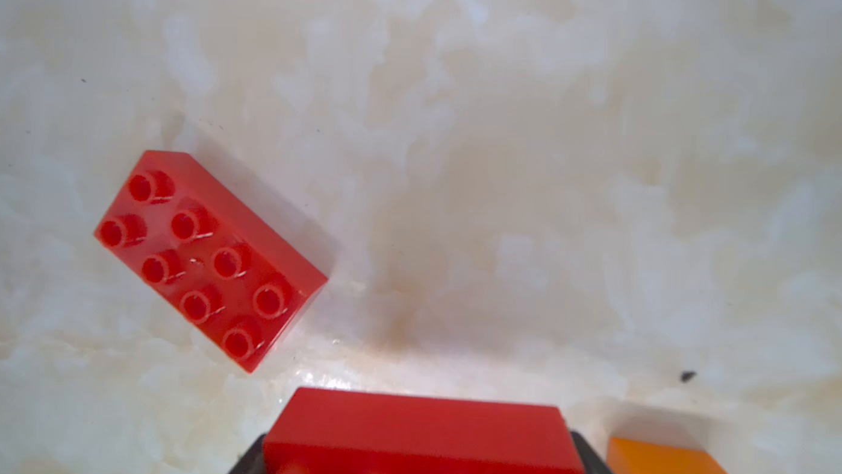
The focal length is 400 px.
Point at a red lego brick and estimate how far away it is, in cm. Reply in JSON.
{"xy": [191, 239], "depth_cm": 11.1}
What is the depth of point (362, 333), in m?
0.135
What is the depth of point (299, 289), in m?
0.112
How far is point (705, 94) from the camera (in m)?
0.118
